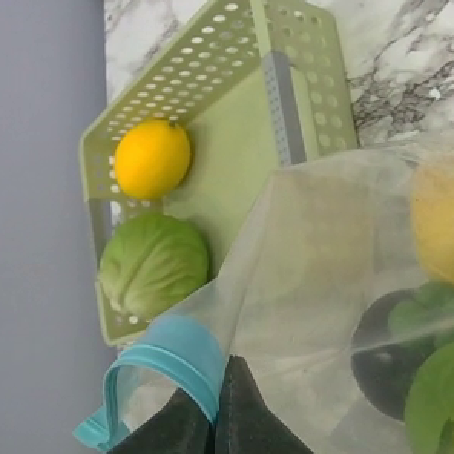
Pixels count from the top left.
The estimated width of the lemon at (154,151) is 67 mm.
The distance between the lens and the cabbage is 513 mm.
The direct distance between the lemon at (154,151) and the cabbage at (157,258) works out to 99 mm.
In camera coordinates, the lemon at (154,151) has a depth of 535 mm.
